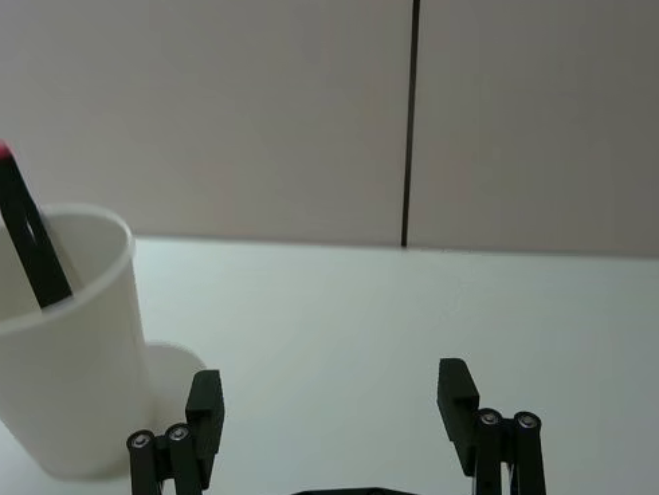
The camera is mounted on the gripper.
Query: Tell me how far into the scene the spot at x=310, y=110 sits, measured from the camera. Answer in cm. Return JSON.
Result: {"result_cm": 36.4}
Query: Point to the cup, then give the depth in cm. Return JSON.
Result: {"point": [40, 365], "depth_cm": 21.6}
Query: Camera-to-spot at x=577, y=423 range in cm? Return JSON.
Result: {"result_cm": 31.3}
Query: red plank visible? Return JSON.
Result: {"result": false}
